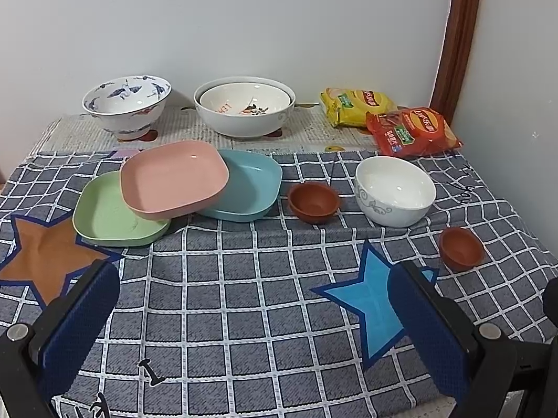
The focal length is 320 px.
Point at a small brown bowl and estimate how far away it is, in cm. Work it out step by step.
Position in the image: (313, 203)
Edge pixels: (288, 202), (339, 202)
Span in pixels = 339 - 288 = 51 px
True span: about 7.1 cm
Depth = focal length * true span / span in pixels = 320 * 7.1 / 51 = 44.5 cm
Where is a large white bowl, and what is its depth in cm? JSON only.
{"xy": [232, 89], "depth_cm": 68.4}
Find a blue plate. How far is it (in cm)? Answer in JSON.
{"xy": [252, 188], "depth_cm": 49.0}
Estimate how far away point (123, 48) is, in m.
0.625
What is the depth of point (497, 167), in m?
0.604
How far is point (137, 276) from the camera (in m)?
0.346
